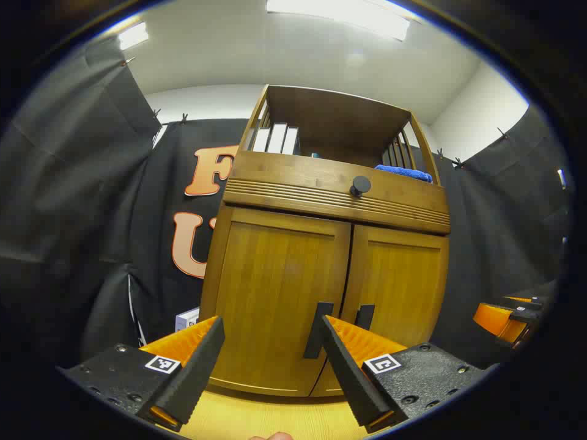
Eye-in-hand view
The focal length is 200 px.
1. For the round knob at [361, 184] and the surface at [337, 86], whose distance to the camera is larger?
the surface at [337, 86]
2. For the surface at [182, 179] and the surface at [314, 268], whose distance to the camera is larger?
the surface at [182, 179]
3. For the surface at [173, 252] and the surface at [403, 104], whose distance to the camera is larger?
the surface at [403, 104]
